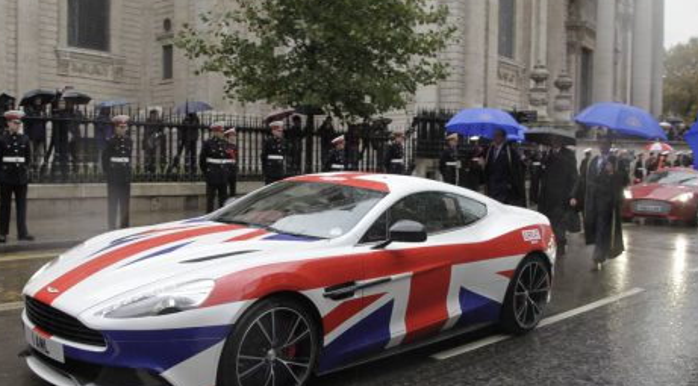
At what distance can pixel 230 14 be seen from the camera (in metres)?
18.5

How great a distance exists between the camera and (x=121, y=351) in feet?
13.6

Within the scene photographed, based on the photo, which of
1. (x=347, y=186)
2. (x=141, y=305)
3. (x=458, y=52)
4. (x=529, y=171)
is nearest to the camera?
(x=141, y=305)

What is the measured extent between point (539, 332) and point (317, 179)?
7.99 feet

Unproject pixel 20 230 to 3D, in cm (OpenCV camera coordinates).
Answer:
(-485, 56, 1179)

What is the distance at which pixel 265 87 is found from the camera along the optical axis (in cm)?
1724

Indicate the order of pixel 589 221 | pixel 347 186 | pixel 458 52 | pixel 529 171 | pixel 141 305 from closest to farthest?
pixel 141 305
pixel 347 186
pixel 589 221
pixel 529 171
pixel 458 52

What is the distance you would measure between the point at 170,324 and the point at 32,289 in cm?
112

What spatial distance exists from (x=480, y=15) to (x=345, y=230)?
35584mm

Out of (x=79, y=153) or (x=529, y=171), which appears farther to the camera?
(x=529, y=171)

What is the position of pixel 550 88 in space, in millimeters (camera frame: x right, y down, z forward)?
(11541, -5980, 47528)

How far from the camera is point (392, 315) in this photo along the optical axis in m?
5.55

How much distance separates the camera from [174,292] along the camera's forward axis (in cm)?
432

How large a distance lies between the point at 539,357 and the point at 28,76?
27.7 metres

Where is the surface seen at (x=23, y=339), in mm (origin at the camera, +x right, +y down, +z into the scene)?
(-2483, 1119, 6066)

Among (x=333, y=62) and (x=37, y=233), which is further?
(x=333, y=62)

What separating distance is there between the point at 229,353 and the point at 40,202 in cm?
1226

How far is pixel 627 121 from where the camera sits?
1435cm

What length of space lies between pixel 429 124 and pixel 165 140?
32.3ft

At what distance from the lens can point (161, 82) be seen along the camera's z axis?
36.0 metres

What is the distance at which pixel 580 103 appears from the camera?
5467cm

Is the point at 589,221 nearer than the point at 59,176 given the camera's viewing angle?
Yes

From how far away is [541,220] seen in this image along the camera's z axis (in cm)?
746
